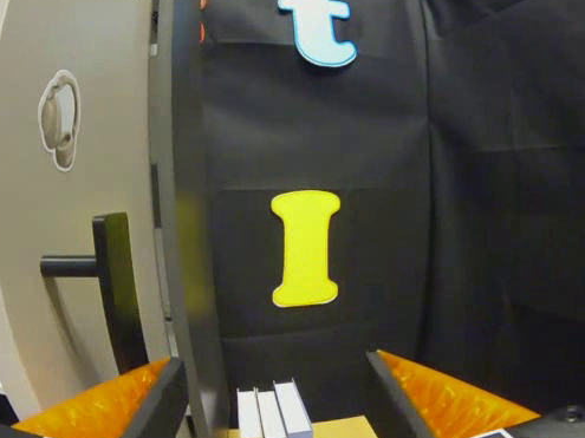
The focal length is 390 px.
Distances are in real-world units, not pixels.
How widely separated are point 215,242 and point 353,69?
0.642 m

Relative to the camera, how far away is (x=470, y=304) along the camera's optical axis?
3.015ft

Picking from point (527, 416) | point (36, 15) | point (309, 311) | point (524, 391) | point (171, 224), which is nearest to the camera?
point (527, 416)

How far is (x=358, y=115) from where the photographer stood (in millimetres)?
969

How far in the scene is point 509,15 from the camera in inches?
26.54

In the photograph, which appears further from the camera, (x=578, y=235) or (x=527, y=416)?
(x=578, y=235)

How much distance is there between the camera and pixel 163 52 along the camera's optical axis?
0.332m

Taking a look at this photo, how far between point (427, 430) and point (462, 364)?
40.92 inches

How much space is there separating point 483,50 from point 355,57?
1.176 feet

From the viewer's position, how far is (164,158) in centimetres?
34.5

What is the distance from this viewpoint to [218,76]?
2.842 feet

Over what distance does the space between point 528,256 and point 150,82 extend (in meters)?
0.823

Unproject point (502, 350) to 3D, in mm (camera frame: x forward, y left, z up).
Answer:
(794, -529, -380)

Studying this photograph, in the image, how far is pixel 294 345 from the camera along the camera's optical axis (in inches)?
38.74

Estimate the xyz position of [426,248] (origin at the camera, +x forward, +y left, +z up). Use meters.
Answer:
(1.061, -0.391, -0.102)

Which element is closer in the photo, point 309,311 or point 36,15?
point 36,15

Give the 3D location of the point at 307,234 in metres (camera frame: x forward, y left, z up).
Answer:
(0.964, -0.040, -0.045)

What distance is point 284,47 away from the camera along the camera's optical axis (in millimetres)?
904

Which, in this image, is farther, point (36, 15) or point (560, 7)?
point (560, 7)

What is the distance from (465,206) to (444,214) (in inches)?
3.21

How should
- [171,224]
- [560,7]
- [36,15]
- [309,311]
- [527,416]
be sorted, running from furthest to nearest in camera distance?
[309,311] → [560,7] → [171,224] → [36,15] → [527,416]

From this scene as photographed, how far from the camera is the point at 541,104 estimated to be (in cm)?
65.4

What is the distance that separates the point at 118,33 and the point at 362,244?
872 mm
